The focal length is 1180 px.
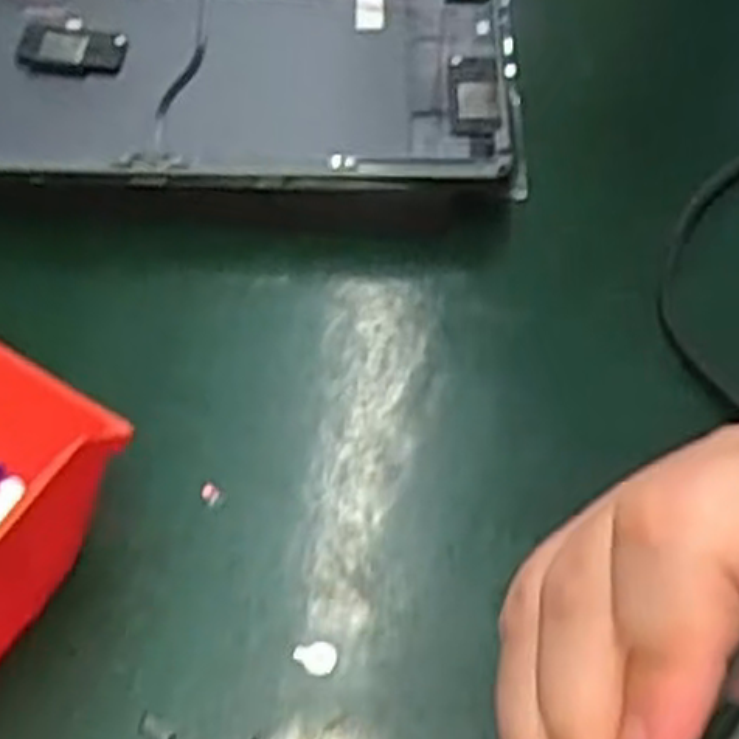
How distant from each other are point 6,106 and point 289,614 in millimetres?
213

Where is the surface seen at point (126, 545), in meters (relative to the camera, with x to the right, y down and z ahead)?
(-0.077, 0.056, 0.367)

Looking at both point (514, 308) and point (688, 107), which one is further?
point (688, 107)

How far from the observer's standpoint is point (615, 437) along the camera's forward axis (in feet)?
1.267

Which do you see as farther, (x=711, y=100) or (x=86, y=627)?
(x=711, y=100)

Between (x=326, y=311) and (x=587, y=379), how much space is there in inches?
3.60

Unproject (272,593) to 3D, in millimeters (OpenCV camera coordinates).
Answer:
(-29, 68, 354)

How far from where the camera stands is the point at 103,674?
0.340 m

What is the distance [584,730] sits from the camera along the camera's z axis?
0.191 metres

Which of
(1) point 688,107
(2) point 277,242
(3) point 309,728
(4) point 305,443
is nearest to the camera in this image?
(3) point 309,728

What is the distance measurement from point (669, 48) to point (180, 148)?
24.7 cm

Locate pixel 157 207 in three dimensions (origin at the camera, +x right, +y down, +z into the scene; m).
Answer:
(-0.075, -0.057, 0.413)

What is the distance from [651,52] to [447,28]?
129mm

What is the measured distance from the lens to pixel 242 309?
0.413m

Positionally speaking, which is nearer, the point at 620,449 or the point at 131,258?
the point at 620,449

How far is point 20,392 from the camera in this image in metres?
0.351

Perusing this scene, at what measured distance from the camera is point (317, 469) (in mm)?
376

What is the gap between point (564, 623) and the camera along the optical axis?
0.197 metres

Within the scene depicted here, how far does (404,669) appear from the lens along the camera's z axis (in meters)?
0.345

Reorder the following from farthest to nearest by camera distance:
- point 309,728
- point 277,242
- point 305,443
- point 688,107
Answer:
point 688,107 → point 277,242 → point 305,443 → point 309,728

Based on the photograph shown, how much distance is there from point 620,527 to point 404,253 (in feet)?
0.827

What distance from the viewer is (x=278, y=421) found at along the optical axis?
1.267 feet

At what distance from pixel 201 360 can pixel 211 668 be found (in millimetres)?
110
